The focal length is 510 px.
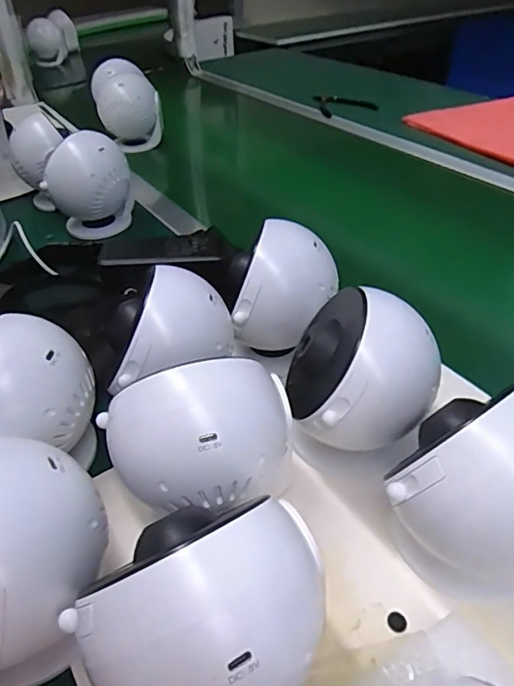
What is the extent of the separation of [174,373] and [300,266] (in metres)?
0.156

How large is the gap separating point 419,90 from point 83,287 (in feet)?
2.772

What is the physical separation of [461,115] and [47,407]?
968 mm

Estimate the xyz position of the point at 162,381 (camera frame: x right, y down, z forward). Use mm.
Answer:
(-52, 21, 280)

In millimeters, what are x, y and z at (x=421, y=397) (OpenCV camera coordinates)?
(99, 33, 319)

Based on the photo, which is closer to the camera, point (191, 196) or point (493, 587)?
point (493, 587)

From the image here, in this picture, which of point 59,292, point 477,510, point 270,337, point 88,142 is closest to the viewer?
point 477,510

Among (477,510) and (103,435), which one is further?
(103,435)

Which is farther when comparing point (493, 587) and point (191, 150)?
point (191, 150)

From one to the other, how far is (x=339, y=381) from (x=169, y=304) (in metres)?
0.129

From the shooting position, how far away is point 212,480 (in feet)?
0.890

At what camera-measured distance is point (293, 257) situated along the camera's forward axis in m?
0.392

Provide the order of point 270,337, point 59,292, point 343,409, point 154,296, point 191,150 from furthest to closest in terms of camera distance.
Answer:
1. point 191,150
2. point 59,292
3. point 270,337
4. point 154,296
5. point 343,409

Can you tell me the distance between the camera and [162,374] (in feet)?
0.925

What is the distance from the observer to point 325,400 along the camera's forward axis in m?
0.314

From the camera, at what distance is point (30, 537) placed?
0.242 metres

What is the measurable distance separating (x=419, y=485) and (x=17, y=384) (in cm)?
23.3

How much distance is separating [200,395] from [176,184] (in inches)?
48.85

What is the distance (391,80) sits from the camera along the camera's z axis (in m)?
1.074

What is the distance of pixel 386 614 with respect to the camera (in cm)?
30.2

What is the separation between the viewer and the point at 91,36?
6.057ft

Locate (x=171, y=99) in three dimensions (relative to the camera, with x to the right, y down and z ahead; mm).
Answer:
(-216, -617, 1261)

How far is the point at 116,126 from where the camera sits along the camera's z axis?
86.8 cm
